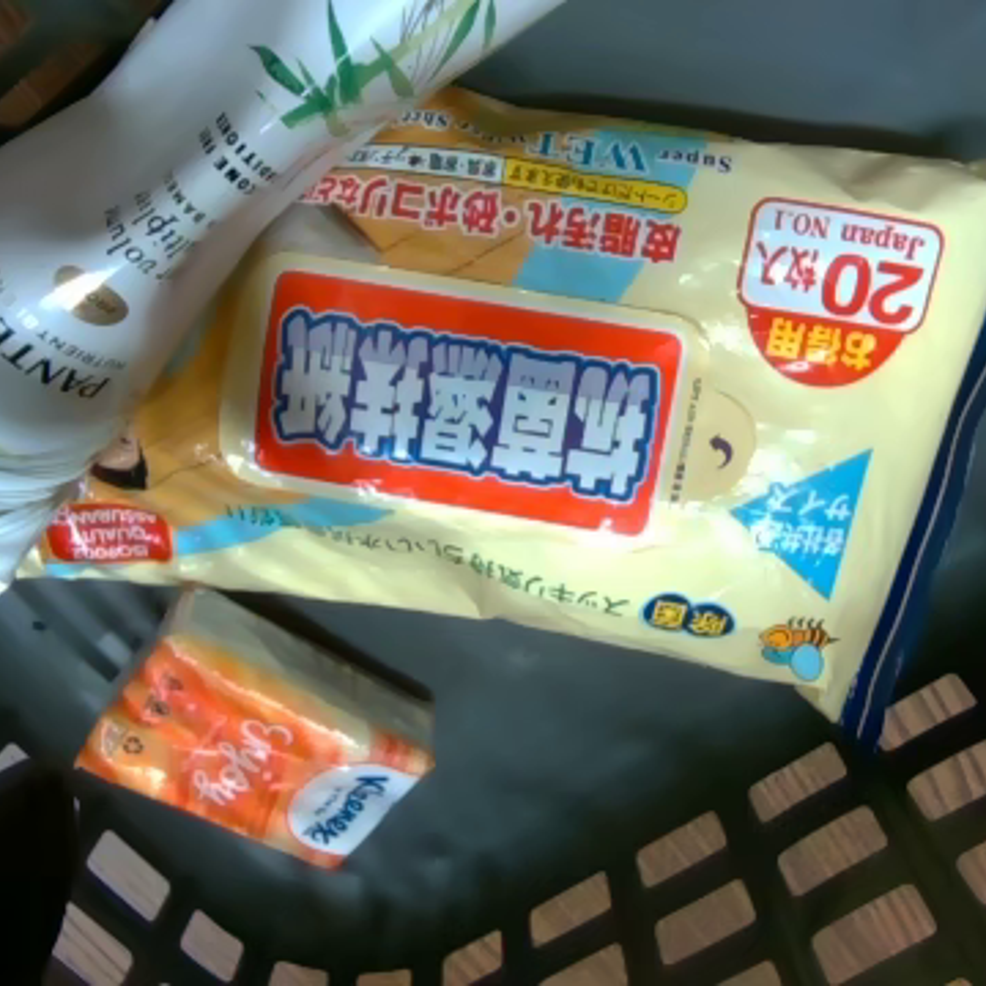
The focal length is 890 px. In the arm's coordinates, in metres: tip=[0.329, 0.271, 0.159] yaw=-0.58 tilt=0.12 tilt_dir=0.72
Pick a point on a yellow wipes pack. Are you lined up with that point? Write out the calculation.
Yellow wipes pack: pixel (551, 412)
Where the gripper would land: (508, 508)
Gap right in the image ≈ 0.009 m
Gap up in the image ≈ 0.020 m
Image right, in the arm's axes = (cos(yaw), sin(yaw)) = (cos(-0.58), sin(-0.58)) = (0.836, -0.548)
Image up, in the arm's axes = (-sin(yaw), cos(yaw)) = (0.548, 0.836)
Move = gap right * image right + gap up * image up = 0.009 * (0.836, -0.548) + 0.020 * (0.548, 0.836) = (0.018, 0.012) m
Target = tip + move = (0.329, 0.271) + (0.018, 0.012) = (0.347, 0.283) m
Length of the move = sqrt(0.018^2 + 0.012^2) = 0.022 m
Lined up (within 0.02 m)? 0.022 >= 0.02, so no
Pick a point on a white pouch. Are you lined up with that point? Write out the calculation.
White pouch: pixel (58, 247)
Where the gripper would land: (508, 508)
Gap right in the image ≈ -0.070 m
Gap up in the image ≈ 0.054 m
Image right, in the arm's axes = (cos(yaw), sin(yaw)) = (cos(-0.58), sin(-0.58)) = (0.836, -0.548)
Image up, in the arm's axes = (-sin(yaw), cos(yaw)) = (0.548, 0.836)
Move = gap right * image right + gap up * image up = -0.070 * (0.836, -0.548) + 0.054 * (0.548, 0.836) = (-0.029, 0.084) m
Target = tip + move = (0.329, 0.271) + (-0.029, 0.084) = (0.300, 0.355) m
Length of the move = sqrt((-0.029)^2 + 0.084^2) = 0.089 m
Lined up (within 0.02 m)? 0.089 >= 0.02, so no
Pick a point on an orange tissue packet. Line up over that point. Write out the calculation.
Orange tissue packet: pixel (256, 738)
Where the gripper would land: (508, 508)
Gap right in the image ≈ -0.060 m
Gap up in the image ≈ -0.062 m
Image right, in the arm's axes = (cos(yaw), sin(yaw)) = (cos(-0.58), sin(-0.58)) = (0.836, -0.548)
Image up, in the arm's axes = (-sin(yaw), cos(yaw)) = (0.548, 0.836)
Move = gap right * image right + gap up * image up = -0.060 * (0.836, -0.548) + (-0.062) * (0.548, 0.836) = (-0.084, -0.019) m
Target = tip + move = (0.329, 0.271) + (-0.084, -0.019) = (0.245, 0.252) m
Length of the move = sqrt((-0.084)^2 + (-0.019)^2) = 0.086 m
Lined up before moving (within 0.02 m)? 0.086 >= 0.02, so no
